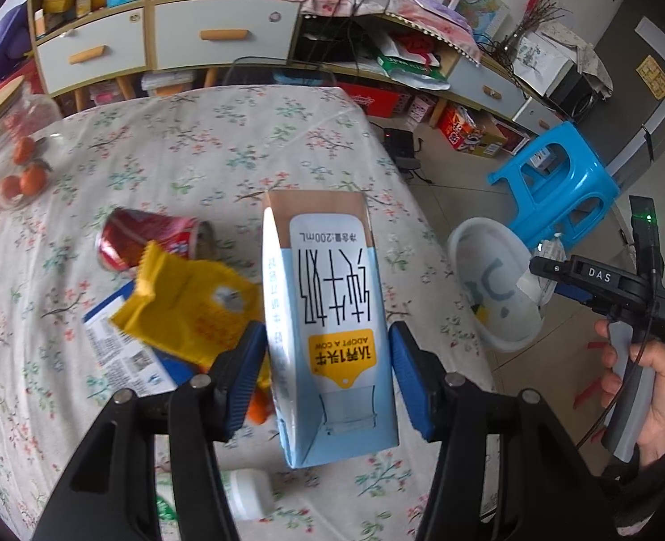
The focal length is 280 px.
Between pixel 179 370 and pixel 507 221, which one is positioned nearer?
pixel 179 370

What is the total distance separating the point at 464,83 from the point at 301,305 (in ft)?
3.489

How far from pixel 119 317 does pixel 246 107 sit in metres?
0.291

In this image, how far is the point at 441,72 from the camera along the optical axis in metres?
0.724

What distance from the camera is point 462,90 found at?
2.542 ft

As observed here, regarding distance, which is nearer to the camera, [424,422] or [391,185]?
[424,422]

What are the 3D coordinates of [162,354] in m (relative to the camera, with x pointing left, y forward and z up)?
(0.107, 0.144, -0.055)

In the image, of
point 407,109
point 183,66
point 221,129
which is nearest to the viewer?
point 221,129

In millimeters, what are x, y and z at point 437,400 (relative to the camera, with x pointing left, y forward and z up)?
(-31, 70, -38)

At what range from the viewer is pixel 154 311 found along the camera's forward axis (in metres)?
0.125

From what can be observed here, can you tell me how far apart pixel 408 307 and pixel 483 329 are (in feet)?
0.356

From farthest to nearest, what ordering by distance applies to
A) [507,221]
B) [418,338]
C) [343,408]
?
[507,221] > [418,338] > [343,408]

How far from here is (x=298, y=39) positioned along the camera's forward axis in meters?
0.540

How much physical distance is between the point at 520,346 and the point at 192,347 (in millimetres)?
341

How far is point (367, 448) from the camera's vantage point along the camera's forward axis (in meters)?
0.092

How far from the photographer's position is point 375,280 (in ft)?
0.377

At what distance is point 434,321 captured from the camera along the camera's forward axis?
0.236 m

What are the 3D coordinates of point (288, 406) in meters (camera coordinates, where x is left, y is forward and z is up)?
(0.016, 0.094, -0.051)

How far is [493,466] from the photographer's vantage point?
0.598ft

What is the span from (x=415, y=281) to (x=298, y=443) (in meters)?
0.192

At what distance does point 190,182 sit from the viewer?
0.227 meters

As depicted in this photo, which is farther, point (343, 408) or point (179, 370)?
point (179, 370)

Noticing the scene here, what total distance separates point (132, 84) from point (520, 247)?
100.8cm
